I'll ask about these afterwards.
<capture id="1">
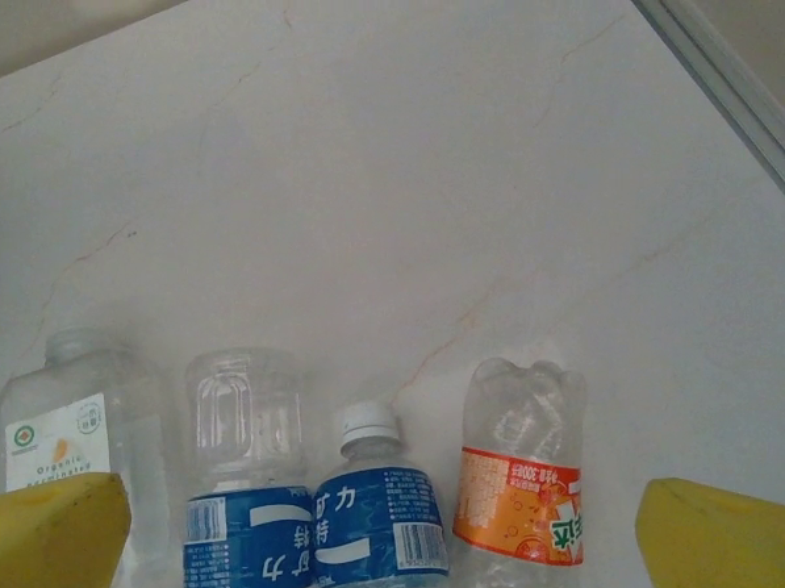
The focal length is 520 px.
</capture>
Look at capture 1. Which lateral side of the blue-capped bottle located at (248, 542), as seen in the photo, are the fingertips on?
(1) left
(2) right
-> (2) right
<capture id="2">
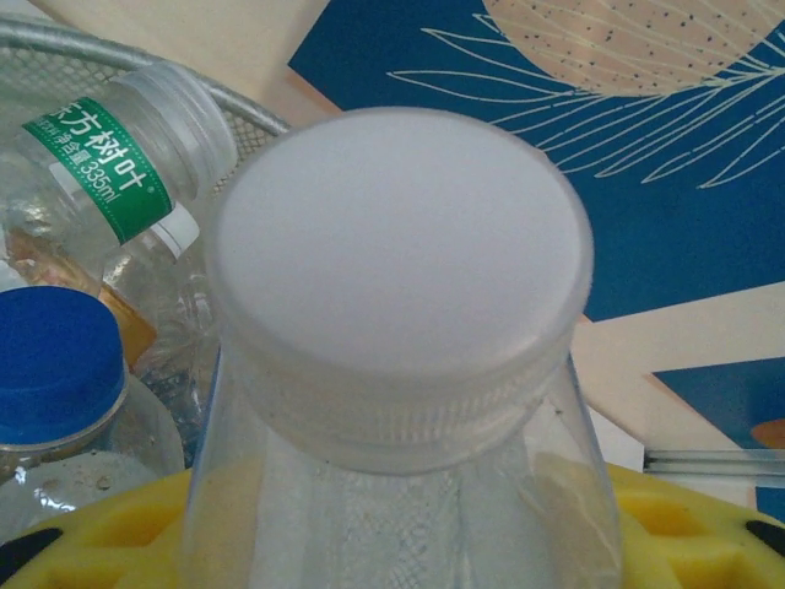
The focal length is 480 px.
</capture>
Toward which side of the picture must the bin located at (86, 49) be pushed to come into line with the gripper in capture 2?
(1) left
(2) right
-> (2) right
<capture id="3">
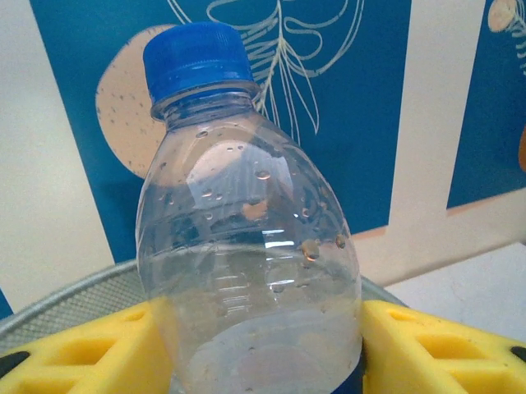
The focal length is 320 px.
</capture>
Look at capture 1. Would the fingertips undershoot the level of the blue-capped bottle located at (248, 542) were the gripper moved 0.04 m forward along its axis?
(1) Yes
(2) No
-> (1) Yes
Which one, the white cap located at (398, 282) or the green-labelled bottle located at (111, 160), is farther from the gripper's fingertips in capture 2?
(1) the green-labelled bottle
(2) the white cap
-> (1) the green-labelled bottle
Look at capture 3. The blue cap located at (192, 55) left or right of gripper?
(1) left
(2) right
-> (1) left
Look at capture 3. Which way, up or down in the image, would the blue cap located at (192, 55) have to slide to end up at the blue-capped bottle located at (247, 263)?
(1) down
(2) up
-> (1) down
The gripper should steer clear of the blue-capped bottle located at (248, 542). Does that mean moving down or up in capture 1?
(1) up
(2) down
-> (1) up
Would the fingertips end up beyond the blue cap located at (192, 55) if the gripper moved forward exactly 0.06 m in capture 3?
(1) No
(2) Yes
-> (2) Yes
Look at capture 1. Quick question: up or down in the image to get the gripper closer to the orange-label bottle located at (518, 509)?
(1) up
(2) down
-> (2) down
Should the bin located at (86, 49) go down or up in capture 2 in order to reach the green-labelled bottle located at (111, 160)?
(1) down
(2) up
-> (1) down
